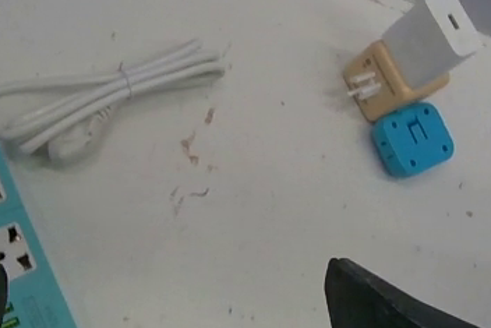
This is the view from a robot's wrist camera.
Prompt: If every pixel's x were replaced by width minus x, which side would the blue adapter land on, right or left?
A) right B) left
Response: B

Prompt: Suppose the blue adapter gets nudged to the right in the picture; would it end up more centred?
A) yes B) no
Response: B

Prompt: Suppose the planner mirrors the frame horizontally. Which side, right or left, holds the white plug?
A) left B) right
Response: A

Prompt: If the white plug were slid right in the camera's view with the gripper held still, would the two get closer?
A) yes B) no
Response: B

